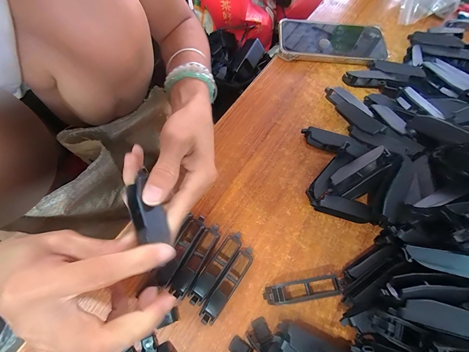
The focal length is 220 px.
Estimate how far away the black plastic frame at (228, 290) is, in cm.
21.8
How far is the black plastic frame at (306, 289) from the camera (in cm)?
21.9
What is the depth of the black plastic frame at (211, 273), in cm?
22.4
